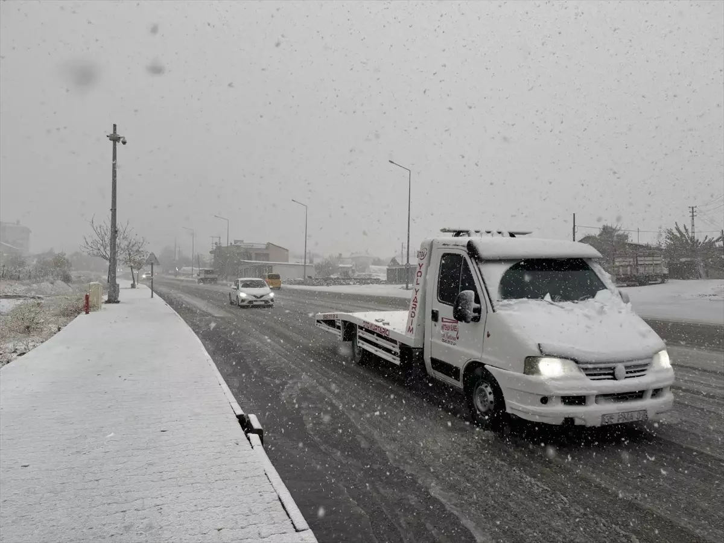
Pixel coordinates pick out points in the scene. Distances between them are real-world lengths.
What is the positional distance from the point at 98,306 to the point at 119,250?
26.6 m

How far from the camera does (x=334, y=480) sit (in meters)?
3.98

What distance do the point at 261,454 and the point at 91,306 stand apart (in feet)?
57.6

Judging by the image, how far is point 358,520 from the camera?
332 centimetres

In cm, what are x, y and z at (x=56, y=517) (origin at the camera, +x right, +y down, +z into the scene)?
(-201, 162, 309)

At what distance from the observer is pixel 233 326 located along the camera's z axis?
1530 cm

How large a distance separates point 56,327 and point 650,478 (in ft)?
49.0

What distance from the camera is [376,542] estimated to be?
9.94ft

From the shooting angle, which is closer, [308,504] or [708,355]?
[308,504]

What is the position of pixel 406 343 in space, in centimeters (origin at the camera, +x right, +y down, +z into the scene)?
(63, 102, 664)

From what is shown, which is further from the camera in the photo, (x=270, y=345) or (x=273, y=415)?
(x=270, y=345)

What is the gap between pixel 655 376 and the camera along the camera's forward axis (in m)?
4.61

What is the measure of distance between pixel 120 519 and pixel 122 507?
164mm

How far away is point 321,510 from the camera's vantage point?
347cm

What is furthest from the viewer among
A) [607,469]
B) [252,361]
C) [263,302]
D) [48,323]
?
[263,302]

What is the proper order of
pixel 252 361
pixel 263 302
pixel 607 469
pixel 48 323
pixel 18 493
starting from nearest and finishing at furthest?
pixel 18 493 → pixel 607 469 → pixel 252 361 → pixel 48 323 → pixel 263 302

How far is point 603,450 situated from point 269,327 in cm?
1143

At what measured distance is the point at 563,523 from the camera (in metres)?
3.25

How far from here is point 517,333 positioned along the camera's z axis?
465 cm

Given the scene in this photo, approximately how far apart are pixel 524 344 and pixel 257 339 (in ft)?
29.0

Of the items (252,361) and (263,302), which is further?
(263,302)

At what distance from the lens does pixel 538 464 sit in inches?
167

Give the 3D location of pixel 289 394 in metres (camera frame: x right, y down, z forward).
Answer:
(-1.05, 1.78, 6.80)
